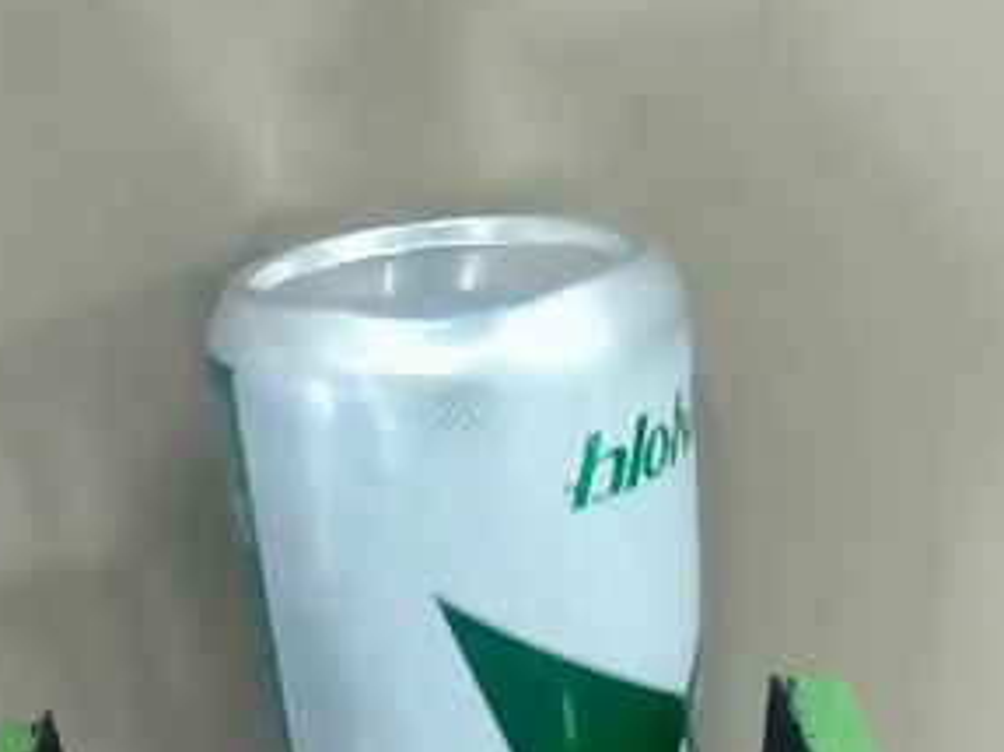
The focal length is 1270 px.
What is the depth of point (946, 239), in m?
0.157
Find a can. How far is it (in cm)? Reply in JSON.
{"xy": [460, 407], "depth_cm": 11.6}
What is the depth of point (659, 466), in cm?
12.3
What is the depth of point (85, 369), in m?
0.168
